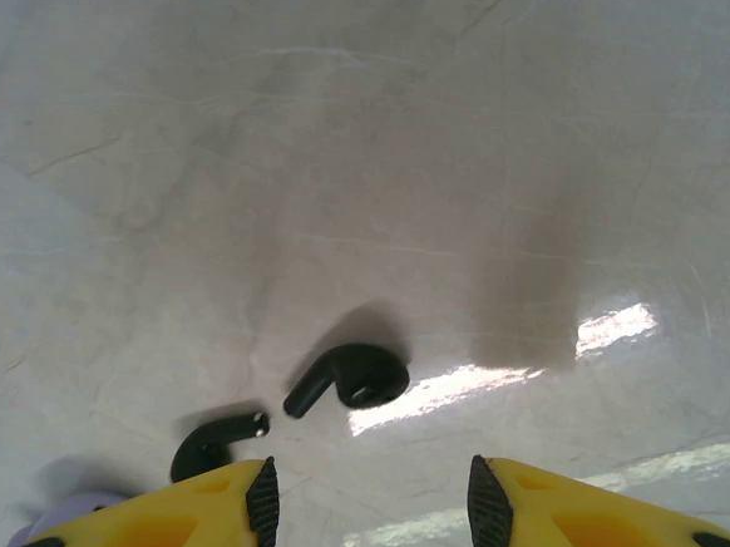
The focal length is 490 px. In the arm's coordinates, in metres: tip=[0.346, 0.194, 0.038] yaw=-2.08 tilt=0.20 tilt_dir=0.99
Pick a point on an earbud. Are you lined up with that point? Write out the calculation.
Earbud: at (368, 374)
Going straight down, the gripper lands at: (393, 399)
Offset right in the picture ~ -0.005 m
Offset up in the picture ~ 0.011 m
Picture right, in the arm's axes = (cos(yaw), sin(yaw)) = (cos(-2.08), sin(-2.08)) = (-0.487, -0.873)
Picture up, in the arm's axes = (-sin(yaw), cos(yaw)) = (0.873, -0.487)
Move = offset right * picture right + offset up * picture up = -0.005 * (-0.487, -0.873) + 0.011 * (0.873, -0.487) = (0.012, -0.001) m
New position = tip + move = (0.346, 0.194) + (0.012, -0.001) = (0.358, 0.193) m
Distance to move = sqrt(0.012**2 + (-0.001)**2) = 0.012 m
Lined up (within 0.02 m)? 0.012 < 0.02, so yes
